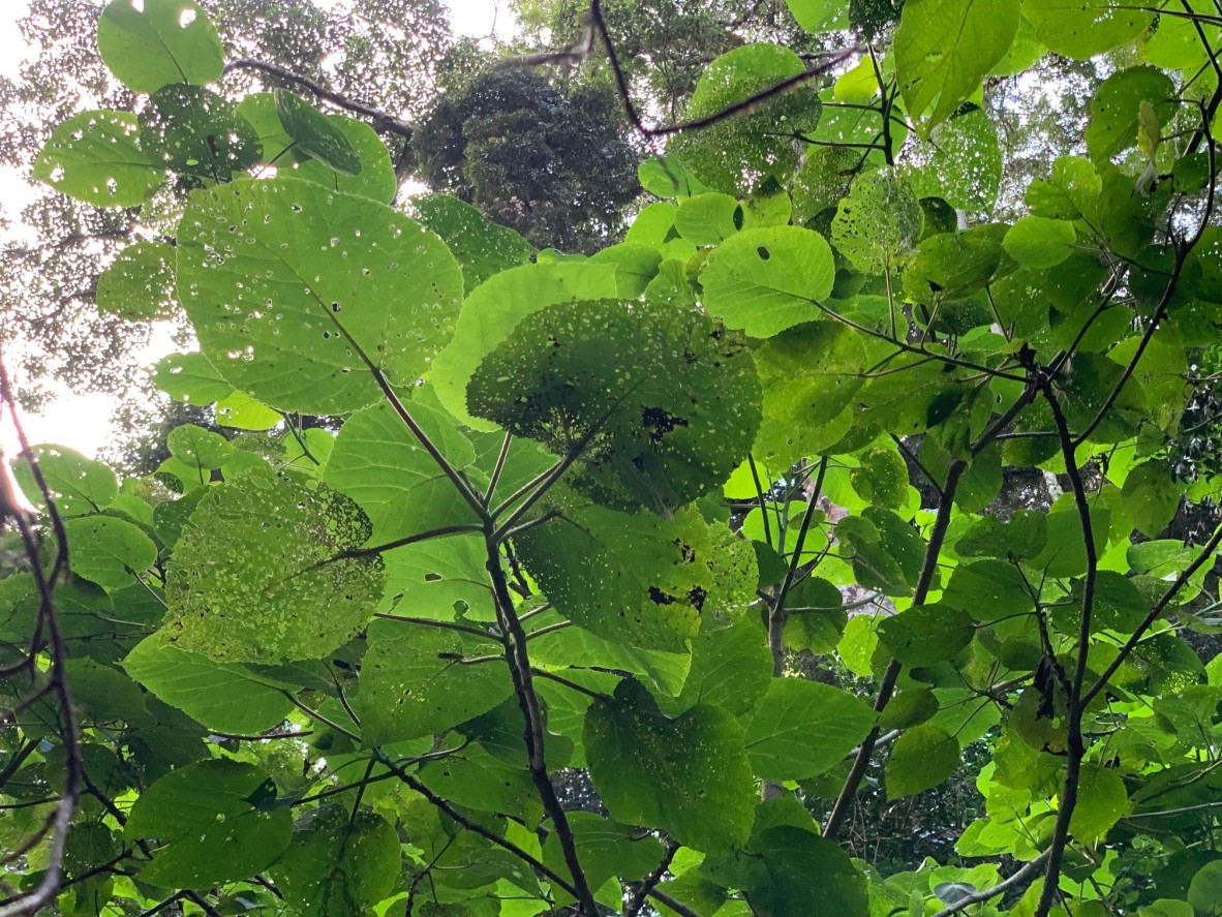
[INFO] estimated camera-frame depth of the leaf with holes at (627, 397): 100.8 cm
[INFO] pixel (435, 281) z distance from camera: 101.8 cm
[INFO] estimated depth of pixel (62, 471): 126.0 cm
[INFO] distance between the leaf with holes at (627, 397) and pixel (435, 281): 19.2 cm
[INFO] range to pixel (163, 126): 112.4 cm
